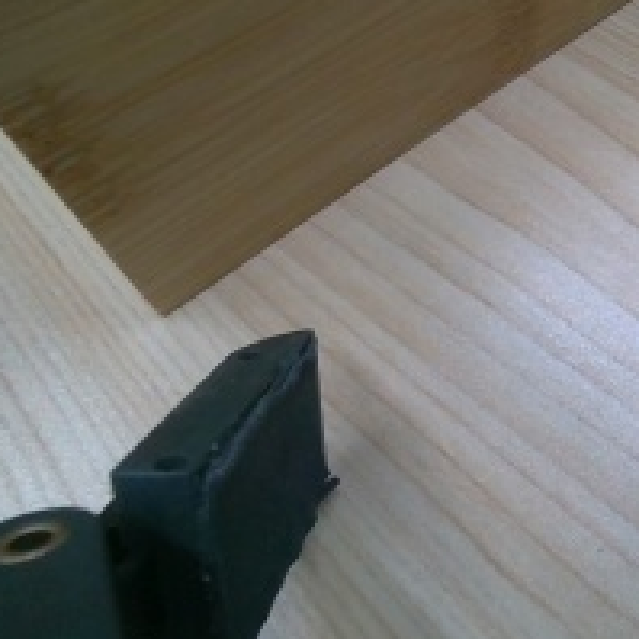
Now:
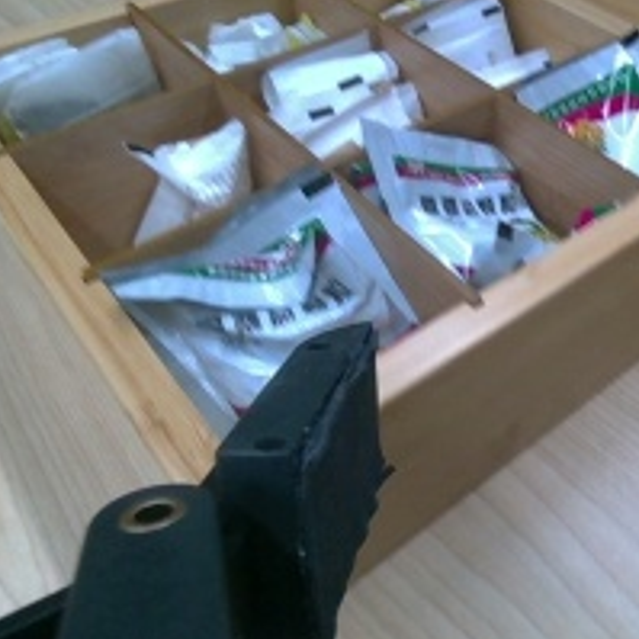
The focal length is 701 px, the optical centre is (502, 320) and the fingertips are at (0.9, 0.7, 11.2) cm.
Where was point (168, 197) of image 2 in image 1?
out of view
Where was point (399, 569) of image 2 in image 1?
[354, 210]
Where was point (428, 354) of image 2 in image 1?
out of view
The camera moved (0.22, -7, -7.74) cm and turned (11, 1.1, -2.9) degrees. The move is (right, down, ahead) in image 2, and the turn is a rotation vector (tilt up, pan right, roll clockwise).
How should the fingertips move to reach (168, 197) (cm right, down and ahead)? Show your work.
Match in image 1: out of view, so can't triangulate
Depth ≈ 24.4 cm
Right of the camera = (x − centre x) × depth / focal length = (168 − 502) × 24.4 / 701 = -11.6 cm
Down from the camera = (y − centre y) × depth / focal length = (197 − 320) × 24.4 / 701 = -4.3 cm
Offset = (right, down, depth) − fingertips = (-11.6, -4.3, 24.4) − (0.9, 0.7, 11.2) = (-12.5, -5.0, 13.2) cm
Is that point where the fingertips would close? no
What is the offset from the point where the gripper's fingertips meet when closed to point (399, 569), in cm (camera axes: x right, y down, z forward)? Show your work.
Match in image 1: (354, 210)
Lens distortion: small
With the camera's turn undone = (354, 210) rotated by (-11, -1.1, 2.9) degrees = (344, 338)
Disparity in y = 338 − 569 = -231 px
Pixels from centre = 338 − 320 = 18 px
Depth = (focal length × move down − pixels from centre × move ahead) / disparity = (701 × (-7) − 18 × (-7.74)) / (-231) = (-4907 − (-139.32)) / (-231) = -4767.68 / (-231) = 20.6 cm
Right of the camera = (x − centre x) × depth / focal length = (399 − 502) × 20.6 / 701 = -3.0 cm
Down from the camera = (y − centre y) × depth / focal length = (569 − 320) × 20.6 / 701 = 7.3 cm
Offset = (right, down, depth) − fingertips = (-3.0, 7.3, 20.6) − (0.9, 0.7, 11.2) = (-3.9, 6.6, 9.4) cm
Is that point where the fingertips would close? no
